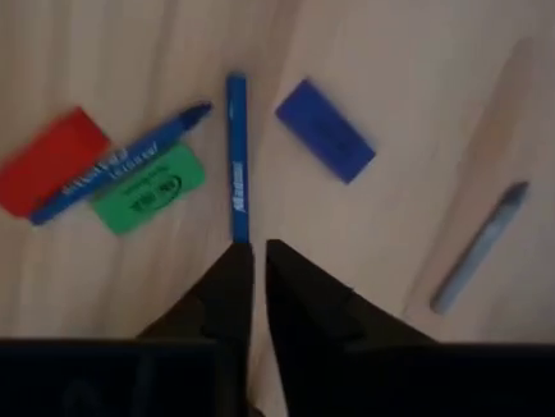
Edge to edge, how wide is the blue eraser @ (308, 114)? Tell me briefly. About 2 cm.
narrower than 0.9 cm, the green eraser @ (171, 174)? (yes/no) No
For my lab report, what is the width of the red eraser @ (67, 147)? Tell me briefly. Approximately 2 cm.
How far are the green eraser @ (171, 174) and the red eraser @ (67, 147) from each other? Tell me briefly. About 4 cm.
